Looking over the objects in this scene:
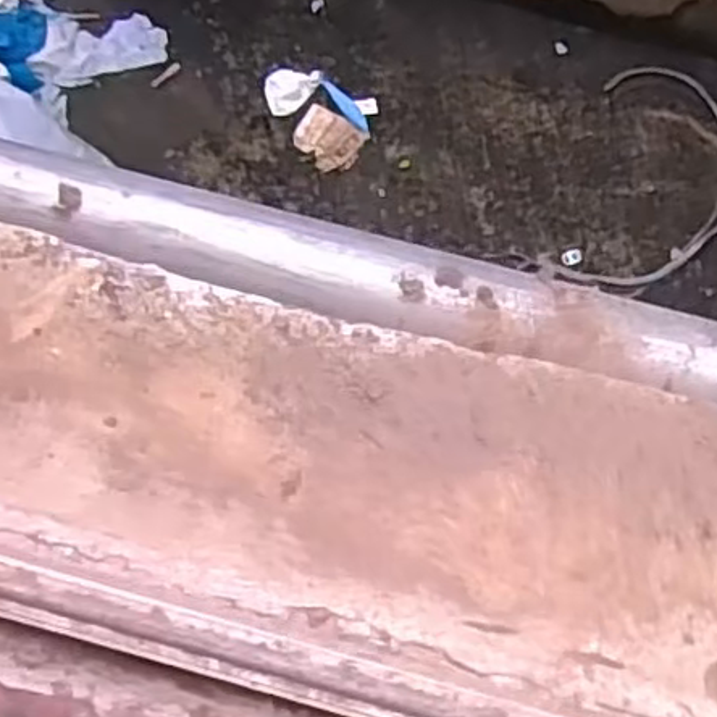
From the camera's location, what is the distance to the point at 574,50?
137.0 cm

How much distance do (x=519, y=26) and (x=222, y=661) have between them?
130.8 centimetres

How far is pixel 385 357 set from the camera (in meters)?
0.289

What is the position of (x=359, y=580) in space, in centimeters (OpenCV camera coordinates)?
(0.0, 5.6, 25.6)

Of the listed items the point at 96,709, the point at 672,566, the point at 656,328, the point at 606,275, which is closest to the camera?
the point at 96,709

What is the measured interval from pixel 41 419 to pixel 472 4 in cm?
125.1

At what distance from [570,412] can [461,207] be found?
1.068 m

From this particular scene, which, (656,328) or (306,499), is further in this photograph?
(656,328)

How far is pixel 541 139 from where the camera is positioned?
1351 mm

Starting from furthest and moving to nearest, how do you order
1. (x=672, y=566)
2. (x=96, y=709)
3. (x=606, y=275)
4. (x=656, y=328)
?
(x=606, y=275), (x=656, y=328), (x=672, y=566), (x=96, y=709)

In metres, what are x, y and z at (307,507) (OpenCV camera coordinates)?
(-0.013, 0.039, 0.266)

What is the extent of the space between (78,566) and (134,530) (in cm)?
1.6

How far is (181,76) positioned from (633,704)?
1.277 meters

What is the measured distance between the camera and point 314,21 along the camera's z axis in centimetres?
140.2

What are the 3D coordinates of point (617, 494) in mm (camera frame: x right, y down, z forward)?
(70, 37, 271)

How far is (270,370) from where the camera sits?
0.941 ft

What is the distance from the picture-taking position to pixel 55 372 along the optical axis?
283mm

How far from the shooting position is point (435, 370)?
288 millimetres

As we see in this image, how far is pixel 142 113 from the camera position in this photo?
136.4 cm

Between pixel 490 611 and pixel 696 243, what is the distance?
1151mm

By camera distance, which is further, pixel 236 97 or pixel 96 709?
pixel 236 97

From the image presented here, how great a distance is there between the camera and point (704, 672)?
0.818ft

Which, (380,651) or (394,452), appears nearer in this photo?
(380,651)
